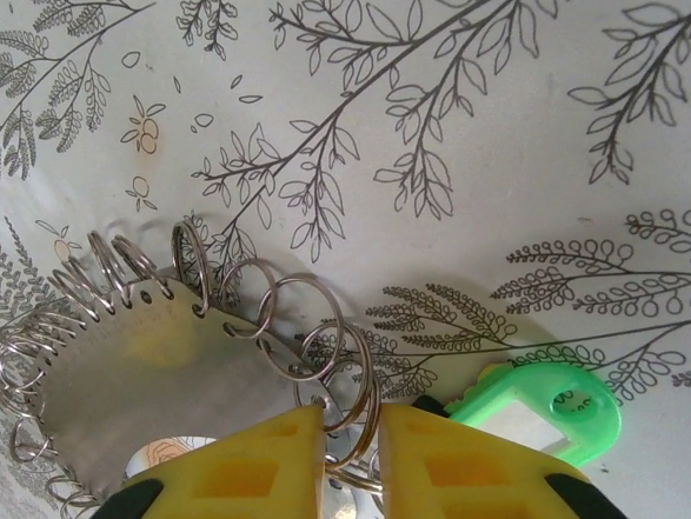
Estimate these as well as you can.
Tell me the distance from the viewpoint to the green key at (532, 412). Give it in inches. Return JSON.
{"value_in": 3.3}
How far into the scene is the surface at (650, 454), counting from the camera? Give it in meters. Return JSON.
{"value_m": 0.079}
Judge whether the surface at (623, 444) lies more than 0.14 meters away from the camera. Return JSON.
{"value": false}
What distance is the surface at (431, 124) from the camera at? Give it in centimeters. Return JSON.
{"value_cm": 7.6}
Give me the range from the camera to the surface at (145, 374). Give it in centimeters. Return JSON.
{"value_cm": 13.9}
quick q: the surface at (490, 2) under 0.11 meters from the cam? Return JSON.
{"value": true}
